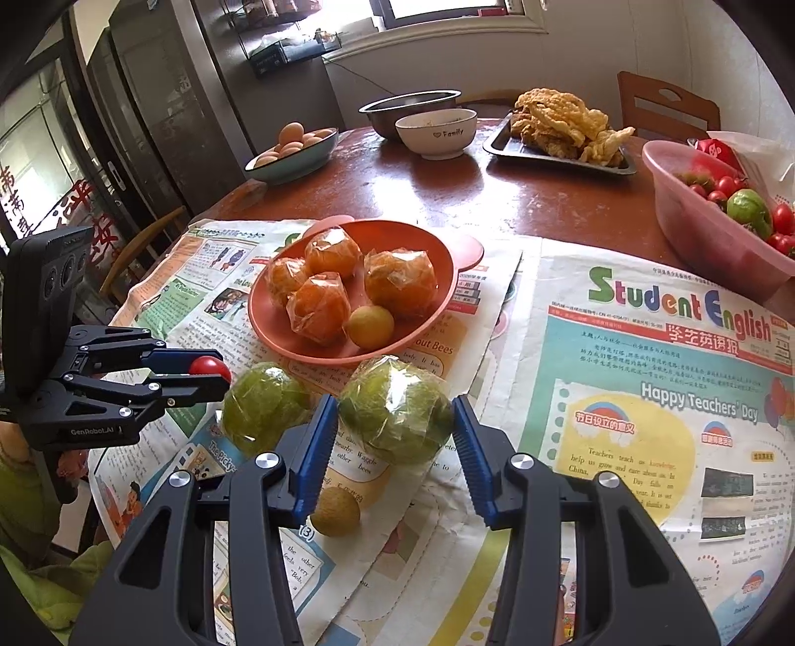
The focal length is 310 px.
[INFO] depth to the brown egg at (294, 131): 0.46 metres
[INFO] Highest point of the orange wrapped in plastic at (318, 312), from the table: 0.04 metres
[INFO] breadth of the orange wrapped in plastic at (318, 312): 0.04 metres
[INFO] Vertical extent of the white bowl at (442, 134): 0.06 metres
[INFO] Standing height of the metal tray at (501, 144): 0.02 metres
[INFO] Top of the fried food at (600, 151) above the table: 0.05 metres
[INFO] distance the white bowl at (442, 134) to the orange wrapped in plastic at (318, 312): 0.29 metres
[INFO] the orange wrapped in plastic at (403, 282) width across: 0.04 metres
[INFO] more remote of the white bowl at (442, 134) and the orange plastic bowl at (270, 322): The white bowl
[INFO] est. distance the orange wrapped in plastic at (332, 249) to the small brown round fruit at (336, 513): 0.17 metres
